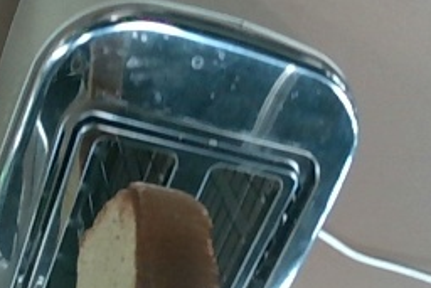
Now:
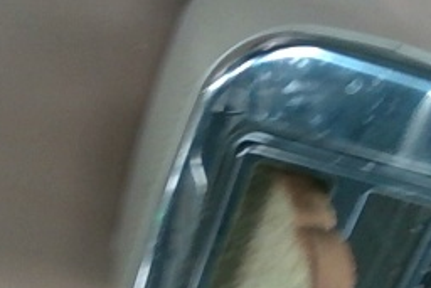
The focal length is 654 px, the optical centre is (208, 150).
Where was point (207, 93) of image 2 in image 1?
[46, 64]
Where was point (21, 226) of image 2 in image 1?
out of view
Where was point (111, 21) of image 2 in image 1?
out of view
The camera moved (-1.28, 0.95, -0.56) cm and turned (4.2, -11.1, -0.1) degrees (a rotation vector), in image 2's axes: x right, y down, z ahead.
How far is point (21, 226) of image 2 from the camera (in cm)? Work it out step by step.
Match in image 1: out of view, so can't triangulate
Depth ~ 48.5 cm
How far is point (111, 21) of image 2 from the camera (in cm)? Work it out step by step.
Match in image 1: out of view, so can't triangulate
Depth ~ 42.7 cm
